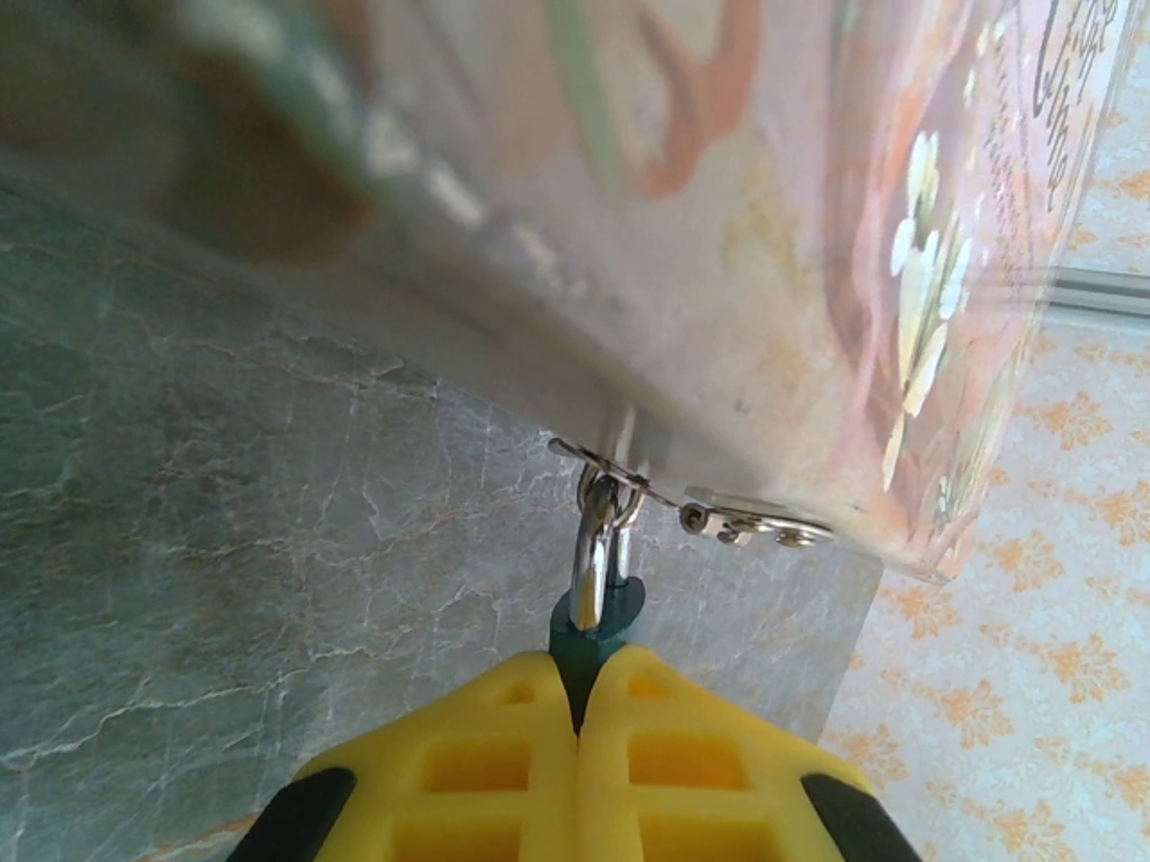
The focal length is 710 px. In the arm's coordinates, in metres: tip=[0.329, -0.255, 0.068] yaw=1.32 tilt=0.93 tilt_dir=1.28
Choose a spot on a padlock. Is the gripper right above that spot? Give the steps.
Padlock: at (590, 633)
Spot straight below the gripper: (316, 543)
Offset right in the image ≈ 0.003 m
Offset up in the image ≈ 0.010 m, after correcting for the viewing angle (in raw pixels, the point is below the landing spot)
Image right, in the arm's axes = (cos(yaw), sin(yaw)) = (cos(1.32), sin(1.32)) = (0.248, 0.969)
Image up, in the arm's axes = (-sin(yaw), cos(yaw)) = (-0.969, 0.248)
Move = offset right × image right + offset up × image up = 0.003 × (0.248, 0.969) + 0.010 × (-0.969, 0.248) = (-0.009, 0.005) m
New position = tip + move = (0.329, -0.255) + (-0.009, 0.005) = (0.320, -0.250) m
Distance to move = √((-0.009)² + 0.005²) = 0.010 m
Lined up (within 0.02 m)? 0.010 < 0.02, so yes
